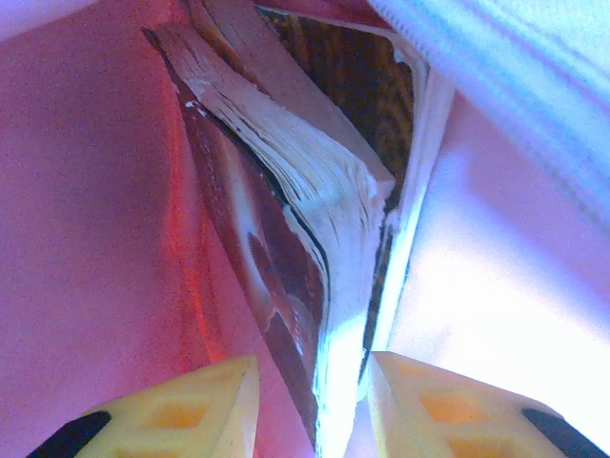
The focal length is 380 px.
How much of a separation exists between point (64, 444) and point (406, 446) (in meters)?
0.052

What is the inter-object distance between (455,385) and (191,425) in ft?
0.164

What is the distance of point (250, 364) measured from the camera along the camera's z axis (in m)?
0.084

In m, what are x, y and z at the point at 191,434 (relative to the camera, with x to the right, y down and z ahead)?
(-0.018, 0.031, 0.058)

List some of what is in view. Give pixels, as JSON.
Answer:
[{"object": "book", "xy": [324, 191]}]

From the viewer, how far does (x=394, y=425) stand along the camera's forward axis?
0.221ft

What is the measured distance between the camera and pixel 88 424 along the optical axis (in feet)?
0.199

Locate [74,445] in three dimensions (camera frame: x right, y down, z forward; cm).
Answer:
(-3.4, 3.2, 5.6)

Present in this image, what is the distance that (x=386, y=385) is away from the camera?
73mm

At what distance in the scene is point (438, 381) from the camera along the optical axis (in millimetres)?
73

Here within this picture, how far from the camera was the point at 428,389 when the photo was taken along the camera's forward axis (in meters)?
0.071

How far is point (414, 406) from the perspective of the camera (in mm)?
64

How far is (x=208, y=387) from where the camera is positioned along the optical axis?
0.073 metres

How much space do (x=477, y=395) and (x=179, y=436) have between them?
52mm
